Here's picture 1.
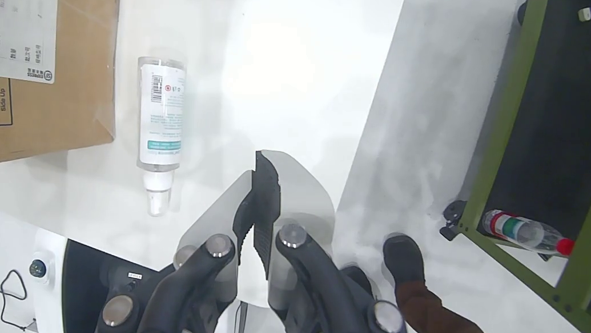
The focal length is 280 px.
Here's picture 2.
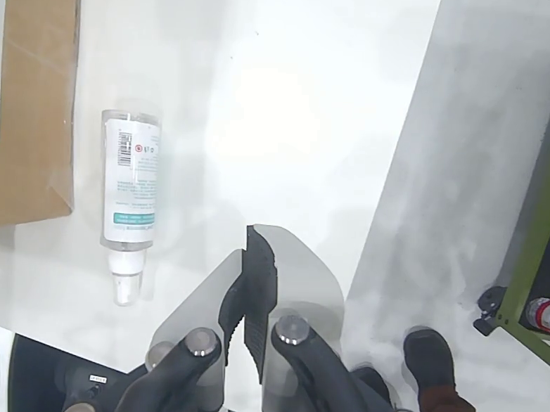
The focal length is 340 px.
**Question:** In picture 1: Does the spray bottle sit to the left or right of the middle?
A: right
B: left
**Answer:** B: left

